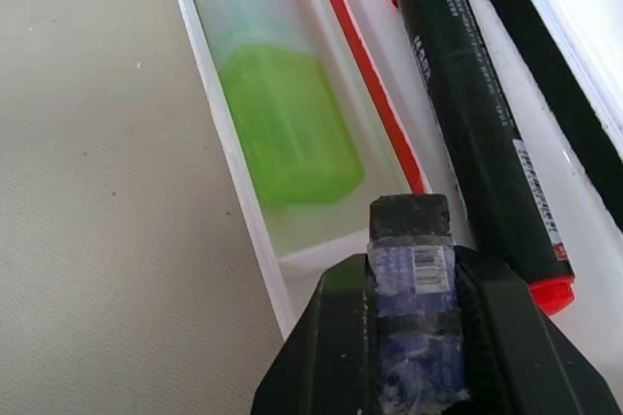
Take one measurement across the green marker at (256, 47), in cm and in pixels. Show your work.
Physical size ≈ 2.3 cm
Edges: (215, 62), (306, 30)
Apparent size = √((306 - 215)² + (62 - 30)²) = 96 px
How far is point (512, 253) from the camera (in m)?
0.10
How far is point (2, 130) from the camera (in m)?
0.12
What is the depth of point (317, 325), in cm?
7.0
